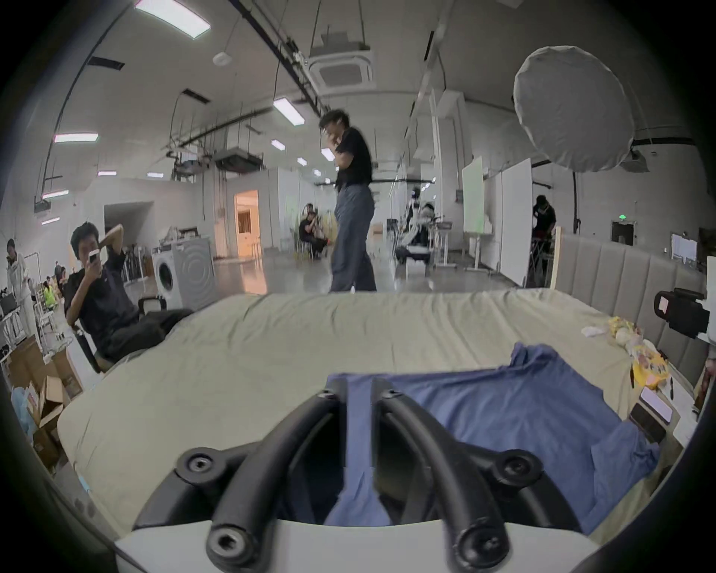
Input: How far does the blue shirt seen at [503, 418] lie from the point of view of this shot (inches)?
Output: 11.3 in
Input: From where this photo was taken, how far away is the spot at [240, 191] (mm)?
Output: 6324 mm
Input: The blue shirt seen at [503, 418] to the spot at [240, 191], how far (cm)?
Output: 834.9 cm
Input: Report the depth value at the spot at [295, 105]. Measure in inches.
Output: 129.4 in
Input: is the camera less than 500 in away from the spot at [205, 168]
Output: Yes
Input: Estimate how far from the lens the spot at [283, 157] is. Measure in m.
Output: 6.532 m
